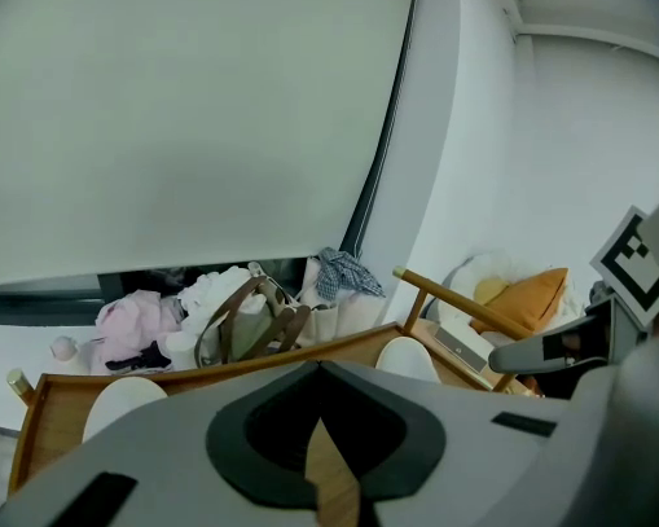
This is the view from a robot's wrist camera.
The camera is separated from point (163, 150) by thirteen inches.
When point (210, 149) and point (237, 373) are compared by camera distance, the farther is point (210, 149).
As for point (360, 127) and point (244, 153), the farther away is point (360, 127).
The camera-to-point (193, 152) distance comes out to fifteen inches.
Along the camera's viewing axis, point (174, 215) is sixteen inches out.
